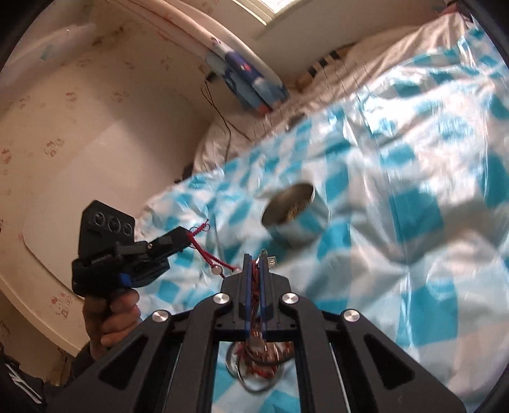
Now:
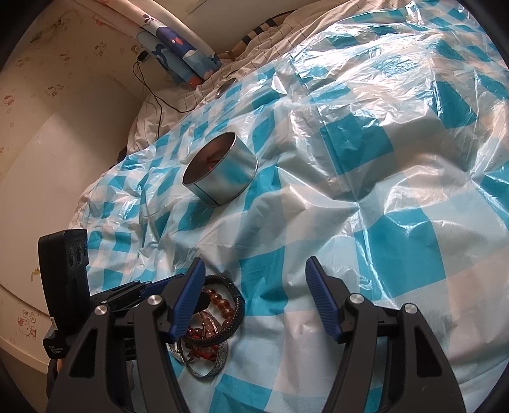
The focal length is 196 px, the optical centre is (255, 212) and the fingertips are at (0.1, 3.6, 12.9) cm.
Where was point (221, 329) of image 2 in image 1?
[281, 356]
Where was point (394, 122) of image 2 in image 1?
[449, 201]
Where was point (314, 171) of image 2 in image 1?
[379, 235]
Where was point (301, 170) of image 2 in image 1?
[369, 233]
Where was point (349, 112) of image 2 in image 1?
[415, 187]
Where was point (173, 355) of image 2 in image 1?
[229, 369]
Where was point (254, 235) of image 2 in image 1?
[323, 283]
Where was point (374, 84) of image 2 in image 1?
[436, 153]
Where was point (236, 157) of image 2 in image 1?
[314, 209]
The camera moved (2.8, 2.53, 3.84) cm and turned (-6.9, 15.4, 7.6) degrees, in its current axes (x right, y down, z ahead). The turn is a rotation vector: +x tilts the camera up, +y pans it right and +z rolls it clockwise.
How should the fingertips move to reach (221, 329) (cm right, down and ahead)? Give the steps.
Match in image 1: (281, 356)
Lens distortion: too large to triangulate
Depth by eye ≈ 14.6 cm
Right of the camera ≈ -2.9 cm
Down from the camera ≈ 10.1 cm
Offset = (right, down, depth) − fingertips = (-2.9, 10.1, 14.6) − (0.1, 3.6, 12.9) = (-3.0, 6.5, 1.7) cm
Between the fingers? no
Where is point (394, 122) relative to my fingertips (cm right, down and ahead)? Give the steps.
Match in image 1: (449, 201)
Lens distortion: too large to triangulate
Depth by eye ≈ 12.0 cm
Right of the camera ≈ 11.7 cm
Down from the camera ≈ -7.6 cm
Offset = (right, down, depth) − fingertips = (11.7, -7.6, 12.0) − (0.1, 3.6, 12.9) = (11.6, -11.2, -0.9) cm
Between the fingers? no
